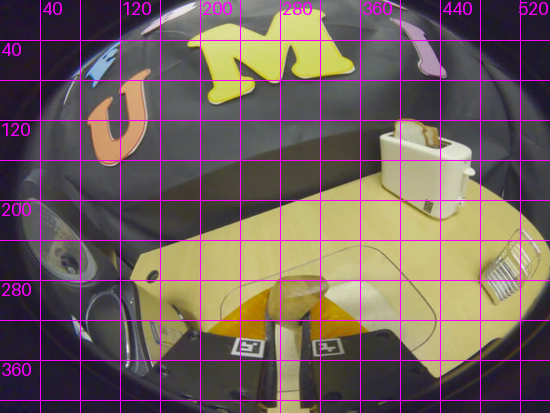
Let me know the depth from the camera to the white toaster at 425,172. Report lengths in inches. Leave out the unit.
11.5

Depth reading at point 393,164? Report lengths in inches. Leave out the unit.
15.2

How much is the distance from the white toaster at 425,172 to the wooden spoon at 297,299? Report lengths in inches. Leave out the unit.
15.3

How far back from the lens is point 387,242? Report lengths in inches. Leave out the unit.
12.4

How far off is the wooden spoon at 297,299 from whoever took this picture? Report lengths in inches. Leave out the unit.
3.3

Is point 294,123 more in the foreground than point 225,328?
no

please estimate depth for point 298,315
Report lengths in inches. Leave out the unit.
3.5

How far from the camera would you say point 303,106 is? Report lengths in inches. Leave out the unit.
15.4

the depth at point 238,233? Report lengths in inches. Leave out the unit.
19.3

